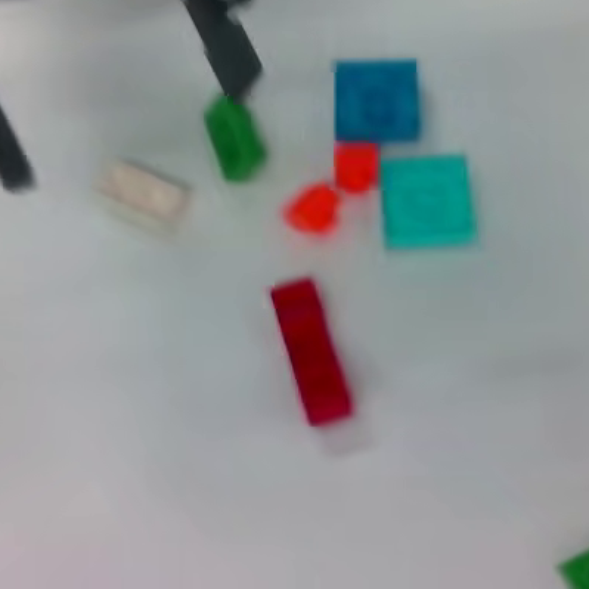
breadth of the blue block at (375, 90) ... 1.2 inches
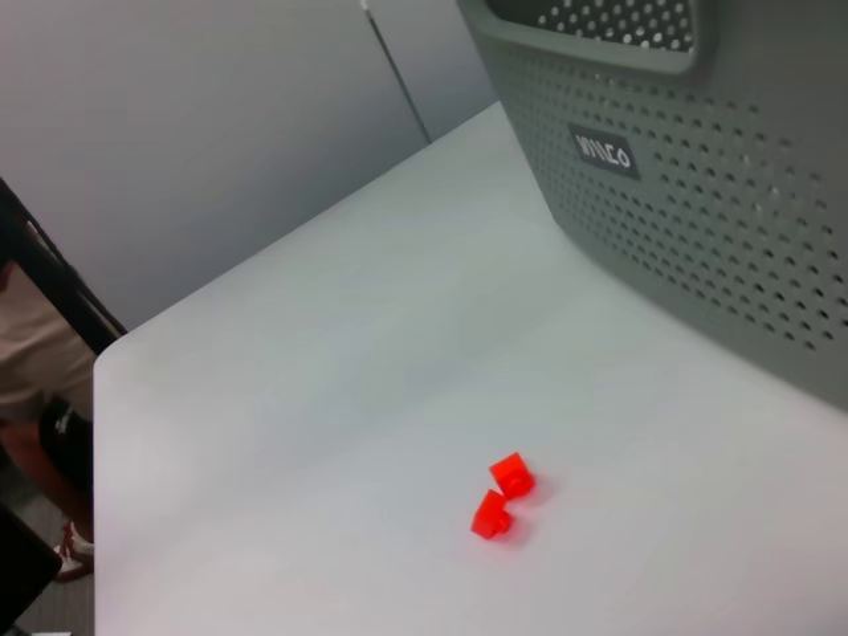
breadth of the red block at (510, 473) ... 0.6 inches
